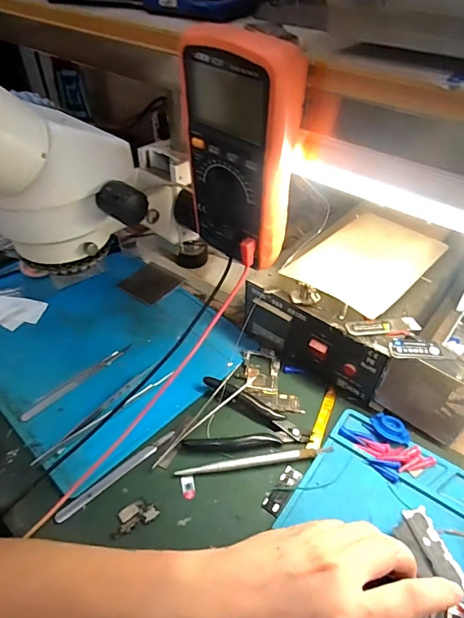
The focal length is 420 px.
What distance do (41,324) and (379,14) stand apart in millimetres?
451

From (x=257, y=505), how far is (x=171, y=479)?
0.078 m

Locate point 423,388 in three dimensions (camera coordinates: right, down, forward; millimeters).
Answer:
(175, 73, 384)

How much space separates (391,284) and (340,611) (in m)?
0.283

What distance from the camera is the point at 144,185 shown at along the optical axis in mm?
476

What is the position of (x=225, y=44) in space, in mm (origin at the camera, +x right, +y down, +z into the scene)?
(-4, -166, 264)

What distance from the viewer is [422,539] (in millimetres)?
333

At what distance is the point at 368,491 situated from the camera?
1.202 feet

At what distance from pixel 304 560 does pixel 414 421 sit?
7.93 inches

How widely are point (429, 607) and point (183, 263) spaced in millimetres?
435

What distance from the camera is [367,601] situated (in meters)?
0.237

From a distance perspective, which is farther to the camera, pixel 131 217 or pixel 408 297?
pixel 408 297

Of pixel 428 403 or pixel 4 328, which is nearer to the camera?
pixel 428 403

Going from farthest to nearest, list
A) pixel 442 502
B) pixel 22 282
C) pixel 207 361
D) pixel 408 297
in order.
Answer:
pixel 22 282, pixel 207 361, pixel 408 297, pixel 442 502

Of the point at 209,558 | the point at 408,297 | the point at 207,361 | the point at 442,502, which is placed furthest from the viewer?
the point at 207,361

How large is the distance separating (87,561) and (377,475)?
24.6cm

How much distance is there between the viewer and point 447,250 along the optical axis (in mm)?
457

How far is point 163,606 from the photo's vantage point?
245 millimetres

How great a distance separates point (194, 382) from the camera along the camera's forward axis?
0.447 metres

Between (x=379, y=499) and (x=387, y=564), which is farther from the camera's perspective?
(x=379, y=499)

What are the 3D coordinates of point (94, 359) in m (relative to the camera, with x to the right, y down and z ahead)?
(-0.152, 0.055, 0.469)

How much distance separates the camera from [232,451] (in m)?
0.393

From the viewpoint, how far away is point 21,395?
1.428ft
